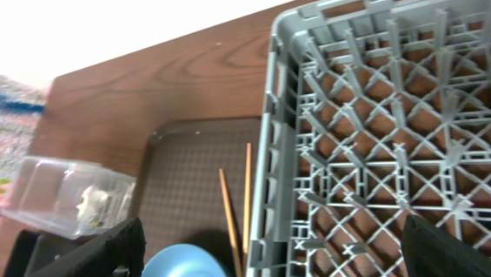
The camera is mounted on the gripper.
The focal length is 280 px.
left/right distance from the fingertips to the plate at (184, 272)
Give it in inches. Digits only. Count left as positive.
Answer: +5.8
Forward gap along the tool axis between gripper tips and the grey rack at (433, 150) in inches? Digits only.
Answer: 9.3
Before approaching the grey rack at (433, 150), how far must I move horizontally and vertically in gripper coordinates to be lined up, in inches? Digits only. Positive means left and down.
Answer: [-7.6, +3.4]
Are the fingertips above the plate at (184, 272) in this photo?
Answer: Yes
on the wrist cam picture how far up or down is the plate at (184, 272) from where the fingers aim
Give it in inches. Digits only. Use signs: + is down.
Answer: +12.3
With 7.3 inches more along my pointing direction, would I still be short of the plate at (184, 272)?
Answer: Yes
